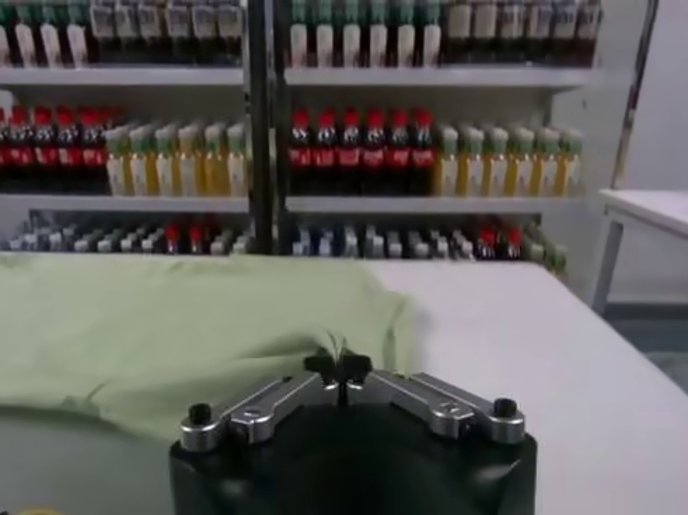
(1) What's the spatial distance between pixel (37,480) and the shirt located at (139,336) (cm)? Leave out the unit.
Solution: 18.1
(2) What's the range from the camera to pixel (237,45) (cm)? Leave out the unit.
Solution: 129.5
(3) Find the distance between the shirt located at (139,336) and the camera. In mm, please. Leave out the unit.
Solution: 460
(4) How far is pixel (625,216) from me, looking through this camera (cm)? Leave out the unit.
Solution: 115.0
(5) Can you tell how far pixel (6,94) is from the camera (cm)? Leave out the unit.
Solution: 158.2
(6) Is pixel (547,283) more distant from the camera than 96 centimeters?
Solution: no
